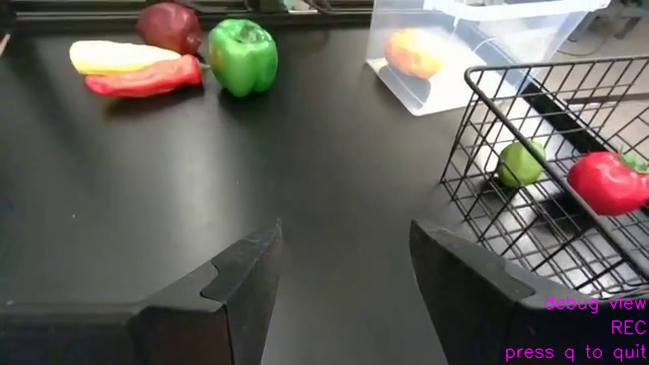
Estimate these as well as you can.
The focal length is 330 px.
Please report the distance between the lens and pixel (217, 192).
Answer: About 12.8 inches.
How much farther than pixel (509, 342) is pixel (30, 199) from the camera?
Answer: About 9.2 inches.
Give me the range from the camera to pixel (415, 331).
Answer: About 10.4 inches.
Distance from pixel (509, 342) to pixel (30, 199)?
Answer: About 14.9 inches.
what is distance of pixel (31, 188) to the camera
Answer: About 11.9 inches.
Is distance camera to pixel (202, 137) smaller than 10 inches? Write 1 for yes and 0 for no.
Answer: 0
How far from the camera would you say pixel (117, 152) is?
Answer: About 13.4 inches.
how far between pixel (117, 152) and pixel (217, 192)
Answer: About 4.6 inches.
